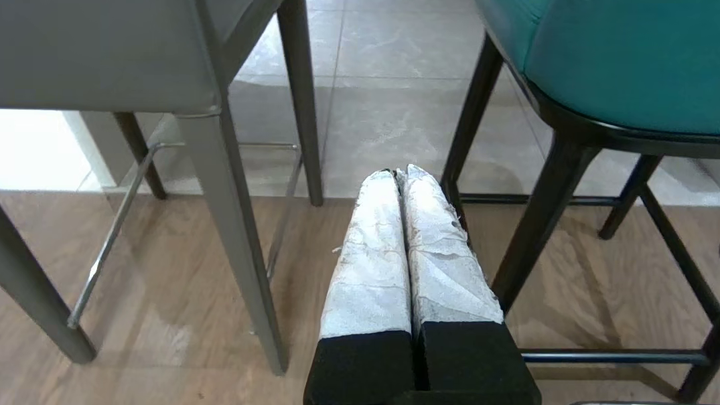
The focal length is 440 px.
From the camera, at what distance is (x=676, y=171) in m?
1.15

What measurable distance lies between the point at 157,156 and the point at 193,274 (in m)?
0.42

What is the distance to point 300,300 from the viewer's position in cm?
87.0

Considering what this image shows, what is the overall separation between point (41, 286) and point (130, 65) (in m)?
0.46

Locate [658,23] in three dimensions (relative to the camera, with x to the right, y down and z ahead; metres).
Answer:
(0.192, -0.115, 0.280)

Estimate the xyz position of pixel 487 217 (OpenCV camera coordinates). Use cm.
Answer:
(30.0, 3.6, 103.0)

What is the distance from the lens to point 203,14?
33.7 cm

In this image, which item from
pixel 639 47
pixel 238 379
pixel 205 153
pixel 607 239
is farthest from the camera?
pixel 607 239

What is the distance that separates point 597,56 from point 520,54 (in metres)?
0.10

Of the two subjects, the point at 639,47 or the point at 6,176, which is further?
the point at 6,176

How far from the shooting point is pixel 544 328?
32.54 inches

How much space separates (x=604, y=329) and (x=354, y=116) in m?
0.86

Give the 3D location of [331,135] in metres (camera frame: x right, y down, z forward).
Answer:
(-0.084, -0.192, 1.256)

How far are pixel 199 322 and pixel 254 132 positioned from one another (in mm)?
610

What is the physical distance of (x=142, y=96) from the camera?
375 mm

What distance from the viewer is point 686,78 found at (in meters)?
0.30

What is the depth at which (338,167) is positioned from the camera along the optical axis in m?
1.16

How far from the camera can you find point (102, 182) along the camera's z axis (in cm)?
107.6

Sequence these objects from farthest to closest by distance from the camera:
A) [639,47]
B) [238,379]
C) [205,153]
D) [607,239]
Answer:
[607,239], [238,379], [205,153], [639,47]

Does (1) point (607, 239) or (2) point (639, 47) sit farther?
(1) point (607, 239)

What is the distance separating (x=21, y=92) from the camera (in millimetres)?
380

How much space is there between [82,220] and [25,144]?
1.340 ft

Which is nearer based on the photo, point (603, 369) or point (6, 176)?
point (603, 369)
